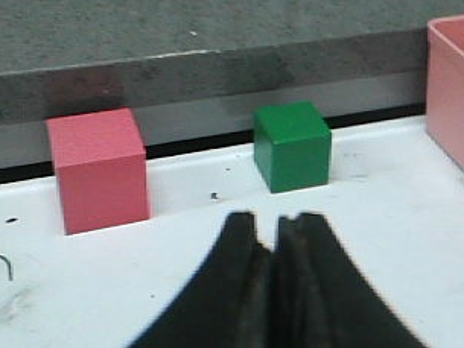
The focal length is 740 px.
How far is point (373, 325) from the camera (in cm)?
8.4
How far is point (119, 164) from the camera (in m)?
0.510
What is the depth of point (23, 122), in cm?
55.2
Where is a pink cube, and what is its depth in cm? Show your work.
Position in the image: (98, 146)
Edge pixels: (91, 113), (111, 225)
Apparent size = sqrt((111 - 91)**2 + (225 - 113)**2) = 114 px
Actual size ~ 8.2 cm
Distance = focal length * actual size / apparent size = 740 * 8.2 / 114 = 53.2 cm
